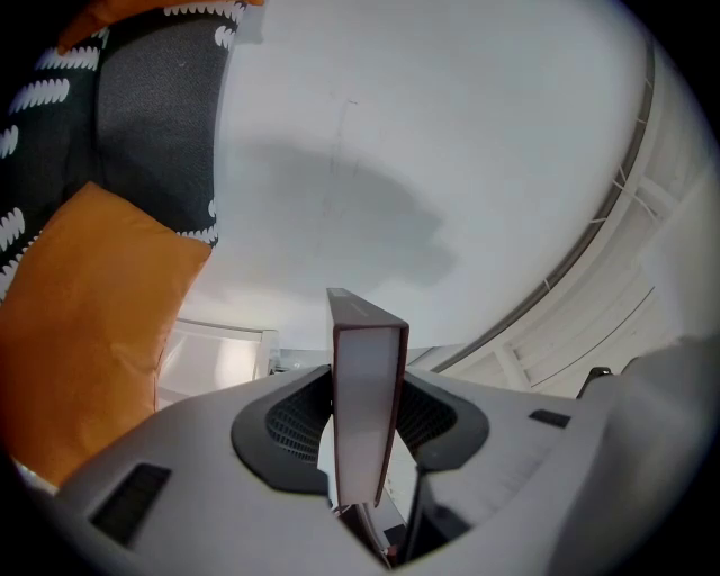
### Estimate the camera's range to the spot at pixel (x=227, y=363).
Approximately 0.662 m.

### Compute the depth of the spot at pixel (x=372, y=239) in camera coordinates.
Approximately 0.545 m.

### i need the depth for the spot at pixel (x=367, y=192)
Approximately 0.432 m.

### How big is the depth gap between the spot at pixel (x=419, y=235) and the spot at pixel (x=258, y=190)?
Approximately 0.189 m.

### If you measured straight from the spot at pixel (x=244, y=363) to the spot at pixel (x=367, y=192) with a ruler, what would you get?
Approximately 0.901 m.

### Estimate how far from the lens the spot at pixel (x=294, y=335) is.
Approximately 0.913 m.

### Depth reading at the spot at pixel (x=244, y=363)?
Approximately 0.697 m.

